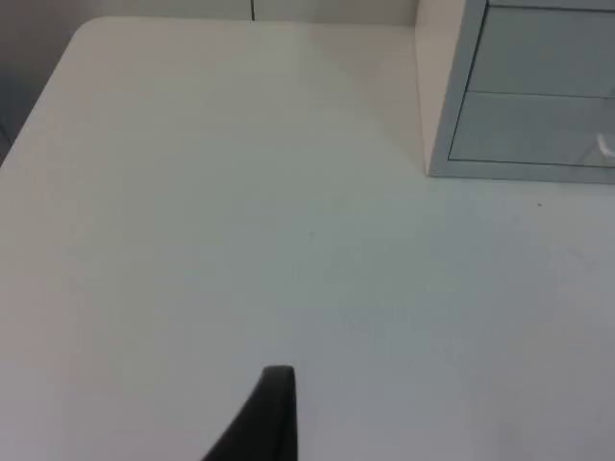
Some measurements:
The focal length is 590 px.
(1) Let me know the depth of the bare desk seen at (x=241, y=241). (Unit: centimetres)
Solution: Close to 50.6 centimetres.
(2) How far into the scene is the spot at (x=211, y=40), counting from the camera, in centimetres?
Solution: Looks like 70.6 centimetres.
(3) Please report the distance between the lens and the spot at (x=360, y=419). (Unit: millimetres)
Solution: Its depth is about 407 millimetres.
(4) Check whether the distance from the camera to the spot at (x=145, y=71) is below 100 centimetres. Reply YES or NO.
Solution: YES
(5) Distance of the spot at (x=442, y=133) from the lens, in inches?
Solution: That's 20.5 inches.
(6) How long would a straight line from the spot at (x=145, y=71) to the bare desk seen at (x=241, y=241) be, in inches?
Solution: My estimate is 10.9 inches.
